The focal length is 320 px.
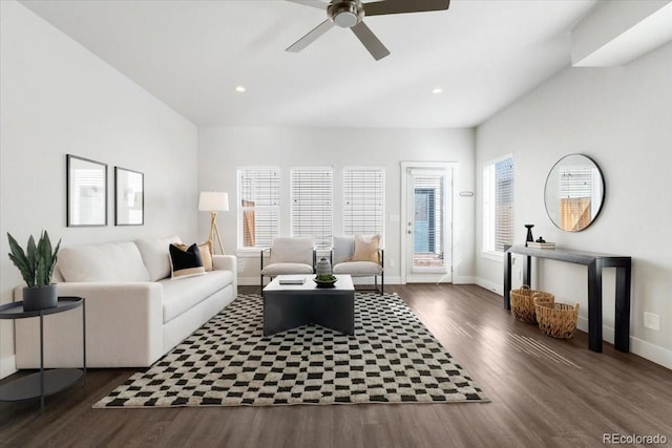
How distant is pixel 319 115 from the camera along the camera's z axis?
4.87 m

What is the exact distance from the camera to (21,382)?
2.02m

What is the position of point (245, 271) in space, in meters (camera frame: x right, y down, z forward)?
(-1.53, 0.79, 5.43)

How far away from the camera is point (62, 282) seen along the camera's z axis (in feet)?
8.04

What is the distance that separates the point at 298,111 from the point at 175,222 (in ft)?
7.92

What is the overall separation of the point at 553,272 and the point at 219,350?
3.55m

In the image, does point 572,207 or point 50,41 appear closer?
point 50,41

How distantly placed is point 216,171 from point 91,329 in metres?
3.50

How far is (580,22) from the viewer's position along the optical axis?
258cm

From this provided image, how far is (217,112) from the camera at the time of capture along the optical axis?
473cm

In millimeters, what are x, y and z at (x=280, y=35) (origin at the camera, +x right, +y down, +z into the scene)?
(-470, -1612, 2758)

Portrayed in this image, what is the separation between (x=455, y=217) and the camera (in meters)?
5.51

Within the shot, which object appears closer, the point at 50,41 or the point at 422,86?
the point at 50,41

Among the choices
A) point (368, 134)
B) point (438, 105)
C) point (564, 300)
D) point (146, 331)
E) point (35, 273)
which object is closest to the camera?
point (35, 273)

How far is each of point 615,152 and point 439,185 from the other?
9.18 ft

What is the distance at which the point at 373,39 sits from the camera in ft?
7.51

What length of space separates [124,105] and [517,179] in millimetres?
4840

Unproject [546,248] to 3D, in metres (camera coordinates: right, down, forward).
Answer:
(2.22, 0.25, 3.41)

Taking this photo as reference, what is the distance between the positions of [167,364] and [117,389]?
1.28 feet

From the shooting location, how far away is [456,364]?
244 centimetres

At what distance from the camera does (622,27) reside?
2.26 m

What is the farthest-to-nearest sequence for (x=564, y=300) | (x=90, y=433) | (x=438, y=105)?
1. (x=438, y=105)
2. (x=564, y=300)
3. (x=90, y=433)
